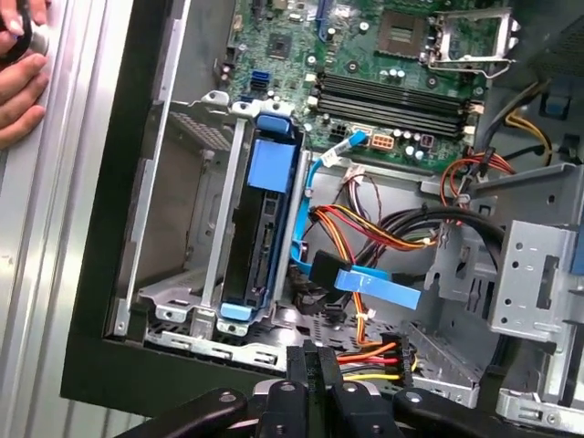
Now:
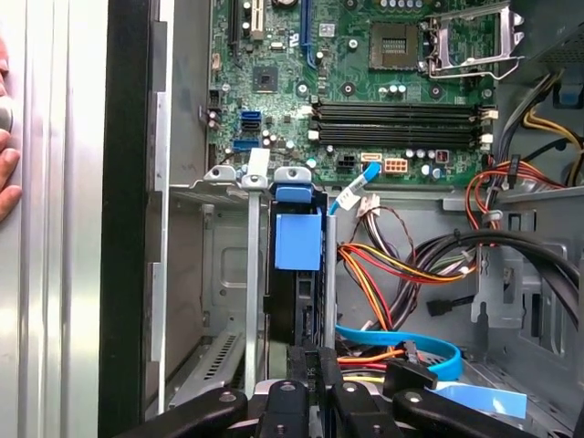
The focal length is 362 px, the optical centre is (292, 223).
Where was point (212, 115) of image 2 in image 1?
[225, 69]
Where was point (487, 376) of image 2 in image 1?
[433, 343]
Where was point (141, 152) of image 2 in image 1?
[152, 65]
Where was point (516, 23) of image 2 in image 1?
[513, 28]
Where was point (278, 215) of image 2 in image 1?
[257, 140]
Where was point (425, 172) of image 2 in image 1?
[409, 152]
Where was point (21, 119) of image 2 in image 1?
[55, 50]
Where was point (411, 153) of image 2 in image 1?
[398, 133]
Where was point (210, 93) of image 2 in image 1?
[227, 50]
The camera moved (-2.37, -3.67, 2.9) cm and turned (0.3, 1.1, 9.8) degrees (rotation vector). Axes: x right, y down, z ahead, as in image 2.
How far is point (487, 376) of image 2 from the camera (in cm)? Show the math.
Same point in image 1: (433, 343)
Lens distortion: small
Corrected for the turn = (433, 343) rotated by (-0.3, -1.1, -9.8) degrees = (444, 319)
Parallax in y = 319 − 376 = -57 px
Pixels from centre = 319 − 223 = 96 px
Depth = (focal length × move down − pixels from centre × move ahead) ÷ parallax = (362 × (-3.67) − 96 × 2.9) ÷ (-57) = (-1328.54 − 278.4) ÷ (-57) = -1606.94 ÷ (-57) = 28.2 cm
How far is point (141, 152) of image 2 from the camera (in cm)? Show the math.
Same point in image 1: (152, 65)
Lens distortion: small
Corrected for the turn = (152, 65) rotated by (-0.3, -1.1, -9.8) degrees = (119, 93)
Parallax in y = 93 − 152 = -59 px
Pixels from centre = 93 − 223 = -130 px
Depth = (focal length × move down − pixels from centre × move ahead) ÷ parallax = (362 × (-3.67) − (-130) × 2.9) ÷ (-59) = (-1328.54 − (-377)) ÷ (-59) = -951.54 ÷ (-59) = 16.1 cm
